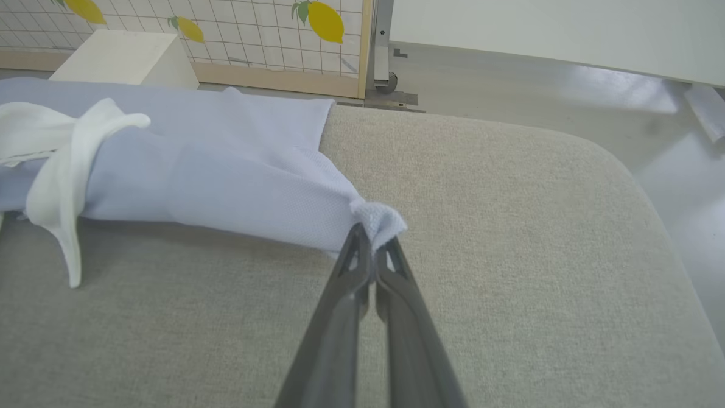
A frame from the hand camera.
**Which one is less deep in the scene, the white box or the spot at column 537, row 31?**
the white box

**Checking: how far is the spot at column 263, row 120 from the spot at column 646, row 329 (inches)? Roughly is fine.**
approximately 14 in

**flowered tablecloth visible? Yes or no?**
no

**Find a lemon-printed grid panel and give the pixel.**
column 245, row 28

